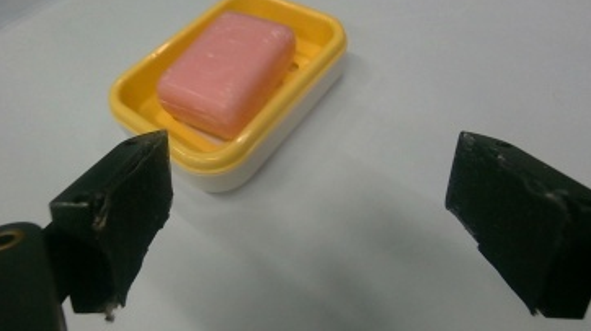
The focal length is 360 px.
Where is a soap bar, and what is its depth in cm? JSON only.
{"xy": [226, 72], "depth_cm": 18.7}
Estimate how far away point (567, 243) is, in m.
0.06
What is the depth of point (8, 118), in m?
0.24
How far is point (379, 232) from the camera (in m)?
0.17
